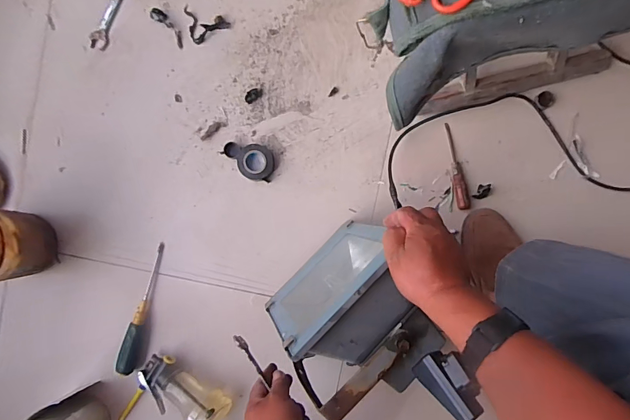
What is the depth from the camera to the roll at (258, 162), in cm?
67.8
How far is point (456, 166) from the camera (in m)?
0.669
